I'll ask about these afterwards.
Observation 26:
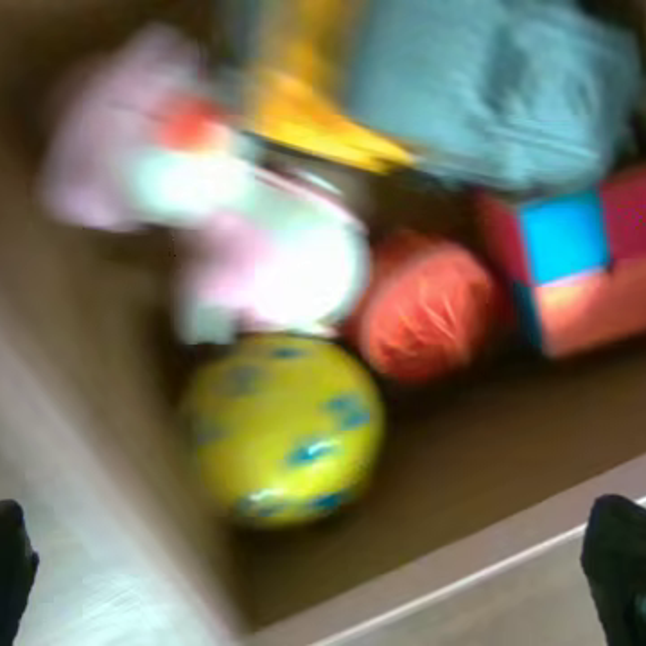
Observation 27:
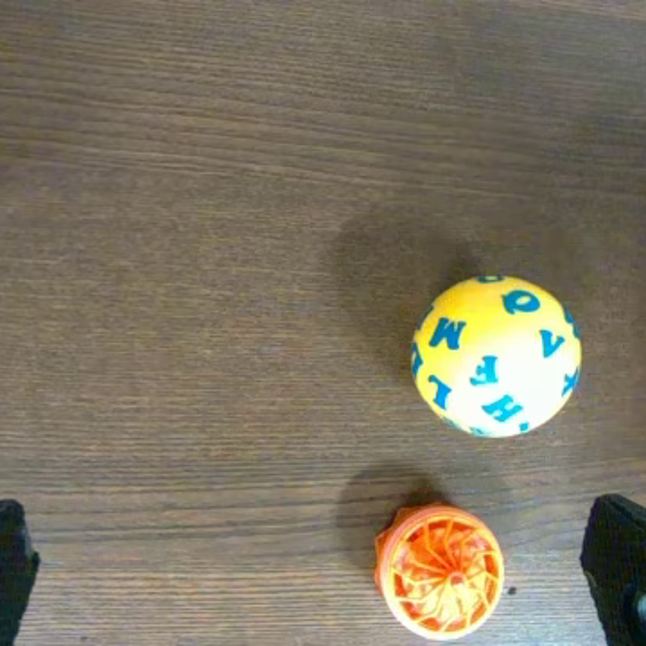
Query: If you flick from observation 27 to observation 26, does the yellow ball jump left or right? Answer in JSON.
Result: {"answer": "left"}
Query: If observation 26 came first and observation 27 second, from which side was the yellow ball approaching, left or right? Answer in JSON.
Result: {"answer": "left"}
